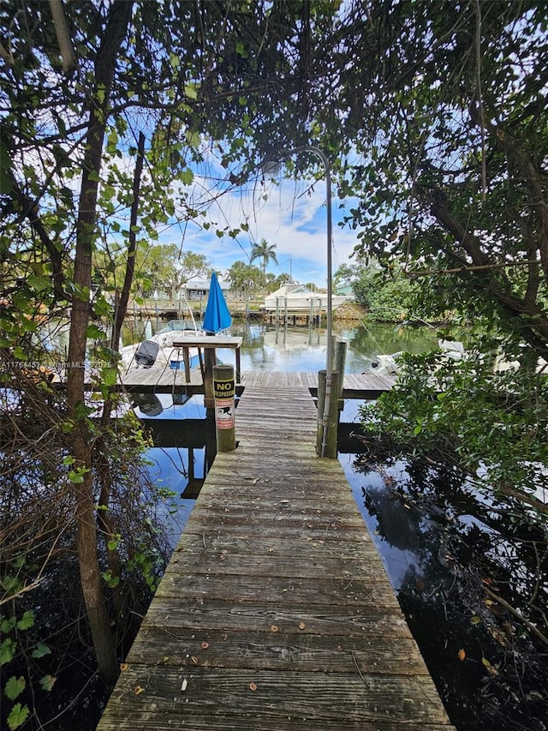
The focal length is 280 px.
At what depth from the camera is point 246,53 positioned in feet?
4.12

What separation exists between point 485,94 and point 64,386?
2.80 m

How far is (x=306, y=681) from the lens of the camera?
3.75 ft

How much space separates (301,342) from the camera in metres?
15.2

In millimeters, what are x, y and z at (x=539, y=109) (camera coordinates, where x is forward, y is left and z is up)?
(1535, -1454, 1400)

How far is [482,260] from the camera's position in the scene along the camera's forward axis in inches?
81.5

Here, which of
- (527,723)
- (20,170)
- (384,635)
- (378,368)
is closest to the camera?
(20,170)

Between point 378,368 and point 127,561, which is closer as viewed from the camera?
point 127,561

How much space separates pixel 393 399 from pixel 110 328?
11.3 feet

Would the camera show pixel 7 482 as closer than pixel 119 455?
Yes

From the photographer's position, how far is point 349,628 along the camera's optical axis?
1.35 metres

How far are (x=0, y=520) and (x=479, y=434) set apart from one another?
3.16m

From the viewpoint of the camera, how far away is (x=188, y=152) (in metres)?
1.45

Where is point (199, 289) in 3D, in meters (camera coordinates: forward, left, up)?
(33.09, 8.73, 8.98)

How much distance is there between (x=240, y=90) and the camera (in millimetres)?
1345

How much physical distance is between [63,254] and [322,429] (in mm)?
2533

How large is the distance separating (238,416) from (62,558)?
8.24 ft

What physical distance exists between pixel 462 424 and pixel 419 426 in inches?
23.2

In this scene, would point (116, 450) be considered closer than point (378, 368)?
Yes

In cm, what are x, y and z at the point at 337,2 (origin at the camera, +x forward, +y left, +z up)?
(126, -29, 162)

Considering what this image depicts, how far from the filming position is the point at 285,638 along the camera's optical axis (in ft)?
4.29

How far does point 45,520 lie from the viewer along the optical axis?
4.72 ft

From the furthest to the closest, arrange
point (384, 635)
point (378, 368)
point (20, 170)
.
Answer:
1. point (378, 368)
2. point (384, 635)
3. point (20, 170)
